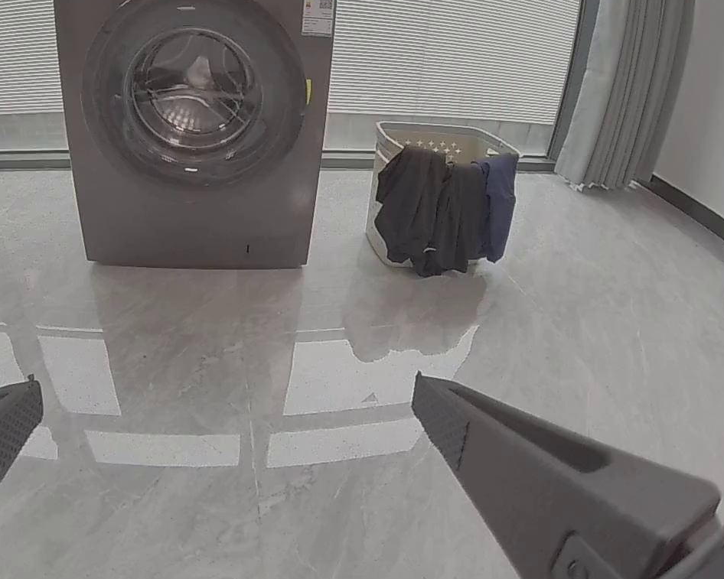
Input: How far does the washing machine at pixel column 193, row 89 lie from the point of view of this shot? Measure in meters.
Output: ~0.695m
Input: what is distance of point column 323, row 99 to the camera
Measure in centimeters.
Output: ~79.6cm
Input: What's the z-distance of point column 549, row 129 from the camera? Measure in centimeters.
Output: ~210.3cm
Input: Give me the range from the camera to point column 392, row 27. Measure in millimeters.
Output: ~1465mm
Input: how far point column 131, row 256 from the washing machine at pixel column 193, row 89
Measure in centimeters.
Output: ~47.0cm
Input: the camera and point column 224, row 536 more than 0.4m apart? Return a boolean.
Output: true
